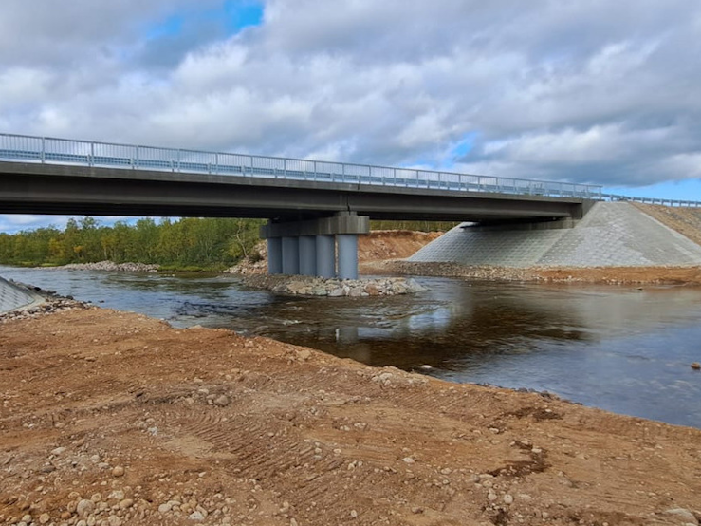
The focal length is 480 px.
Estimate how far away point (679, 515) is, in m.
5.066
